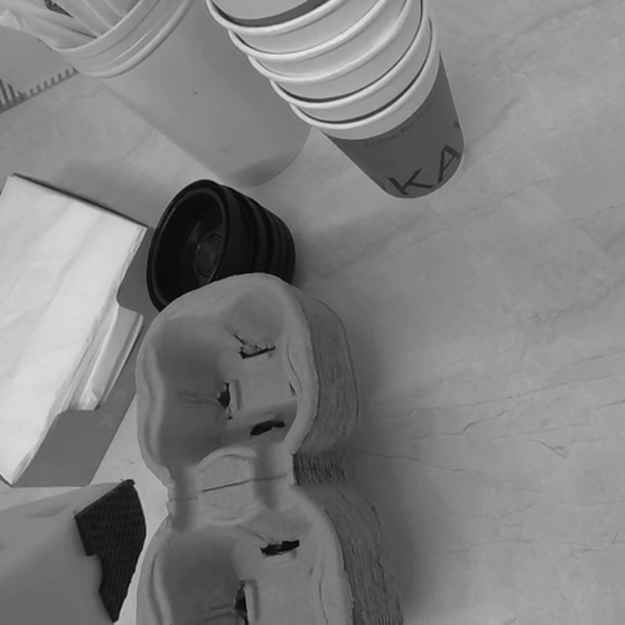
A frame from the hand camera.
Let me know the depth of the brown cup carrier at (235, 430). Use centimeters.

29.1

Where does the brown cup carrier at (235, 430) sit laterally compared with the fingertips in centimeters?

left by 8.7

